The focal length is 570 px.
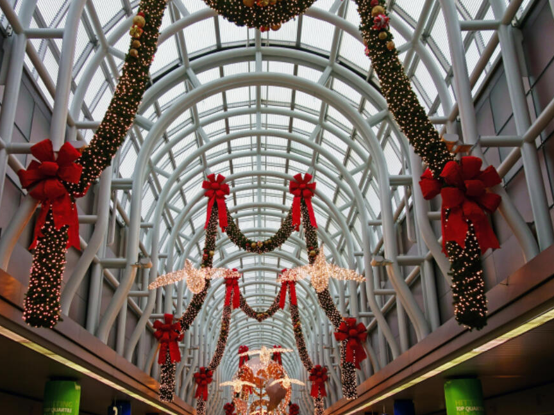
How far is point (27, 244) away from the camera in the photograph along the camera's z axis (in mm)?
14781

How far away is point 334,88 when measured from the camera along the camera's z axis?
28.2m

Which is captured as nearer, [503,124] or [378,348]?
[503,124]

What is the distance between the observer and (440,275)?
66.5 feet

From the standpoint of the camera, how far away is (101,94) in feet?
71.6

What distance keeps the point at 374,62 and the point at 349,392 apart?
55.5 feet

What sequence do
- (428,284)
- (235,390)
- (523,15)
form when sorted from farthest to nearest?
(235,390), (428,284), (523,15)

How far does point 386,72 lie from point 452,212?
2632 millimetres

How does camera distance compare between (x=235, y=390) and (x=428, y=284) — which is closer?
(x=428, y=284)

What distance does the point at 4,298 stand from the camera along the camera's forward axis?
938cm

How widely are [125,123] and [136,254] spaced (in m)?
9.73

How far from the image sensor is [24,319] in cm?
988

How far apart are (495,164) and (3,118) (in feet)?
39.0

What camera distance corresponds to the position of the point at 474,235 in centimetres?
985

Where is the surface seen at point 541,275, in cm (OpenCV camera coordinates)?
(393, 102, 874)

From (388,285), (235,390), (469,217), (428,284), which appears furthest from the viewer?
(235,390)

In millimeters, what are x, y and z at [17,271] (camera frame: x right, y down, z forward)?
(-6425, 1598, 13723)

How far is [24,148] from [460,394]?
40.3 ft

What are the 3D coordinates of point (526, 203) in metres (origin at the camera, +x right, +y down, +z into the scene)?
(5.66, -0.10, 13.30)

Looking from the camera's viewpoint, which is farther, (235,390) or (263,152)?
(235,390)

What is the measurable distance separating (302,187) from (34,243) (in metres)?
11.5

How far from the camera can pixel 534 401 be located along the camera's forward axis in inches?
700

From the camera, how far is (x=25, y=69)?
15.1 metres
